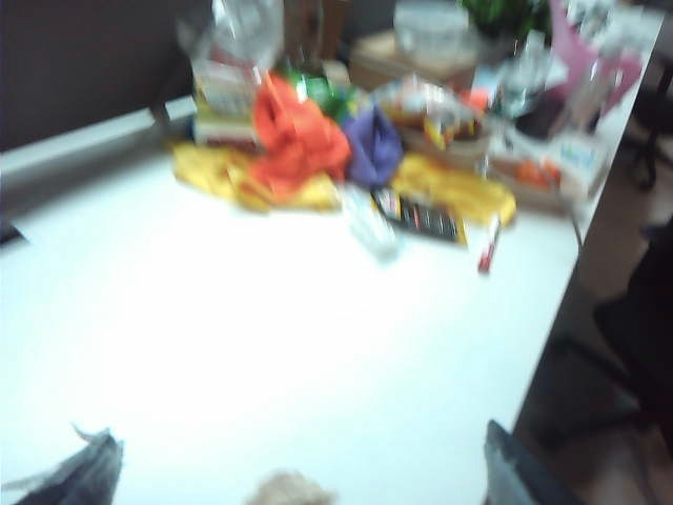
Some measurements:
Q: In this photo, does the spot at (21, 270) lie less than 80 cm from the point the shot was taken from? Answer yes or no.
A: Yes
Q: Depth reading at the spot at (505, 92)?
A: 97.7 cm
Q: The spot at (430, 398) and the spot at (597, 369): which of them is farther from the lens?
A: The spot at (597, 369)
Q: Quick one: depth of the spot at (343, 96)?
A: 77.7 cm
